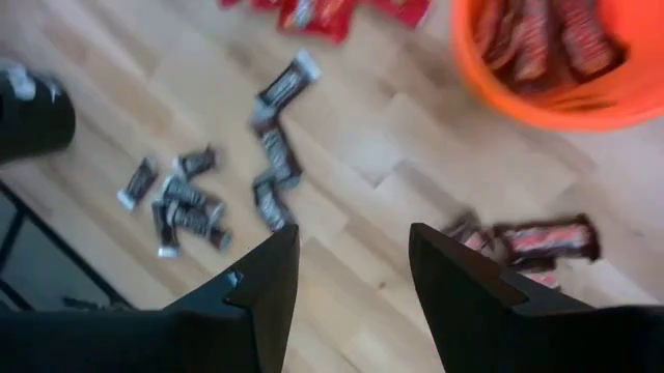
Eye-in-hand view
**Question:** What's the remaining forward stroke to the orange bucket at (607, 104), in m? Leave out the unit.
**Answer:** 0.124

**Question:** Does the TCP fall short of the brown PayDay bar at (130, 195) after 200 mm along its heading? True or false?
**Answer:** True.

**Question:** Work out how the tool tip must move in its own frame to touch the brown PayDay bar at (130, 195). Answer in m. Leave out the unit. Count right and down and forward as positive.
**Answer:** -0.267, 0.108, 0.297

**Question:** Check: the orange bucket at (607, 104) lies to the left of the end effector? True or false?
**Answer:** False.

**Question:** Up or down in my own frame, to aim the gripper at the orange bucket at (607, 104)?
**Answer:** up

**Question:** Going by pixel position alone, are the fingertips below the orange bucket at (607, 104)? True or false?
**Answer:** True.

